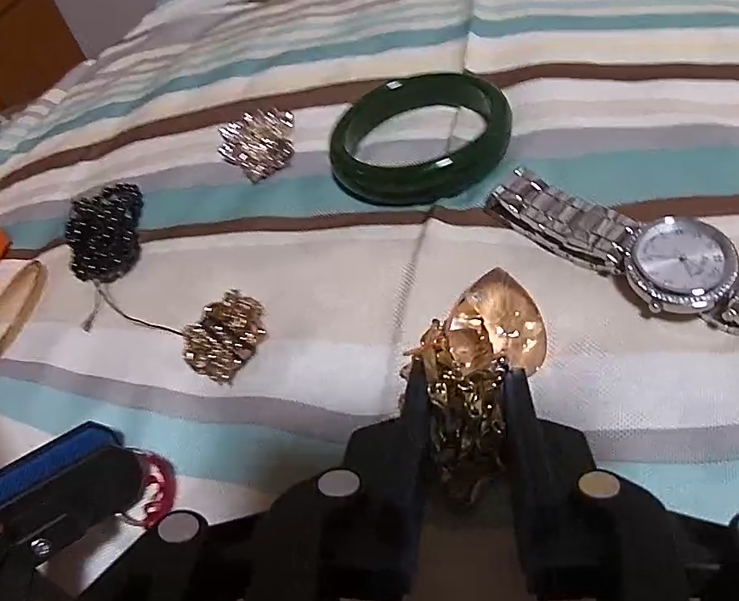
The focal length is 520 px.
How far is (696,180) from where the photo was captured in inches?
5.53

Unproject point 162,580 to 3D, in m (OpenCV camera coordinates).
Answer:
(-0.031, 0.040, 0.063)

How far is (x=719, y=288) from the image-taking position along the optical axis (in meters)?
0.110

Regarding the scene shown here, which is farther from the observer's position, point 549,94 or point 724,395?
point 549,94

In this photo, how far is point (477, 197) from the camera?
0.168 m

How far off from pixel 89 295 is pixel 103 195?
5.6 centimetres

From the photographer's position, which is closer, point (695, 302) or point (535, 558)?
point (535, 558)

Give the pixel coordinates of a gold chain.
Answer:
[468,421]

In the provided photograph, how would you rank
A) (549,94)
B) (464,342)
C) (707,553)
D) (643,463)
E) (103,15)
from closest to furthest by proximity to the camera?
1. (707,553)
2. (643,463)
3. (464,342)
4. (549,94)
5. (103,15)

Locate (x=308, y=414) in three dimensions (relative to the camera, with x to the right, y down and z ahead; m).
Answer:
(-0.017, 0.030, 0.137)

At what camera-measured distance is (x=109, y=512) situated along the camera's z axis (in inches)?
4.84

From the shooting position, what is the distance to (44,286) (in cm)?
22.1

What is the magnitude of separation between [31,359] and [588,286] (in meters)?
0.217

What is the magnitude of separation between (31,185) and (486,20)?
12.89 inches

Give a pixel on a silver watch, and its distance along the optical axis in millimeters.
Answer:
[682, 259], 118 millimeters

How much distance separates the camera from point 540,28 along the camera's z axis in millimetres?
223

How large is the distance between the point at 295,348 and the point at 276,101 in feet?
0.513

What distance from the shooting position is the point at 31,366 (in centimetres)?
18.8

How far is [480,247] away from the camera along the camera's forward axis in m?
0.154

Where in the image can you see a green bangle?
(421, 149)
